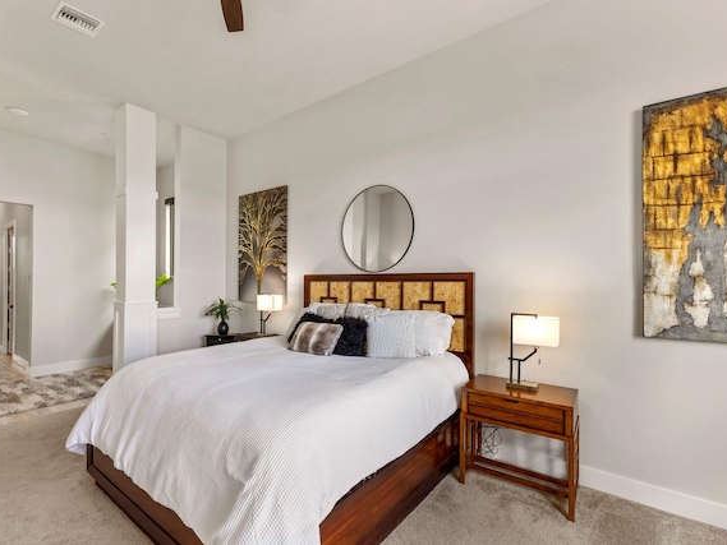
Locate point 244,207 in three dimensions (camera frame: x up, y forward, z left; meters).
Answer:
(0.85, 4.82, 1.55)

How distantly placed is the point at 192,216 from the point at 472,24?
3715 mm

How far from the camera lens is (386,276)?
3.42m

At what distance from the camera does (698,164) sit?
215 centimetres

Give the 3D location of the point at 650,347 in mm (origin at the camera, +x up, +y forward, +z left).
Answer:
(-453, 2295, -1728)

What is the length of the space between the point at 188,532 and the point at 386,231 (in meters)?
2.59

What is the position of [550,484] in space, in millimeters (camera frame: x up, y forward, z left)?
(-1413, 2526, -1241)

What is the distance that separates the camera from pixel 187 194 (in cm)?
464

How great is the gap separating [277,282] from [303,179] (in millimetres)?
1241

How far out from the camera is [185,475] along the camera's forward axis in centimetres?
154

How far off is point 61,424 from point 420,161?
4.05 metres

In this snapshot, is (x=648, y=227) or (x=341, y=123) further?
(x=341, y=123)

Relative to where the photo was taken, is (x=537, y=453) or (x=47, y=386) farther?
(x=47, y=386)

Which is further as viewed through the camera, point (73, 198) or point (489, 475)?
point (73, 198)

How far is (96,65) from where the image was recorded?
128 inches

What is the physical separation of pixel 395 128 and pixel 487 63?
891 millimetres

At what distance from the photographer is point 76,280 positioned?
5377mm

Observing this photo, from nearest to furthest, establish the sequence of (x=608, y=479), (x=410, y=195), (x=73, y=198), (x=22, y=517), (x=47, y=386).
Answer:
(x=22, y=517) < (x=608, y=479) < (x=410, y=195) < (x=47, y=386) < (x=73, y=198)

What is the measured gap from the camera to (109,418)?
2.10m

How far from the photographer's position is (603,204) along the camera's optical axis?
244 centimetres

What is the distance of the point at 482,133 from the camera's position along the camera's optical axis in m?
2.93

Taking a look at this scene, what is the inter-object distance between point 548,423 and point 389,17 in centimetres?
293

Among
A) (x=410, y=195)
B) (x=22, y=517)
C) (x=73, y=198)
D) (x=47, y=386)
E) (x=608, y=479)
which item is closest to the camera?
(x=22, y=517)
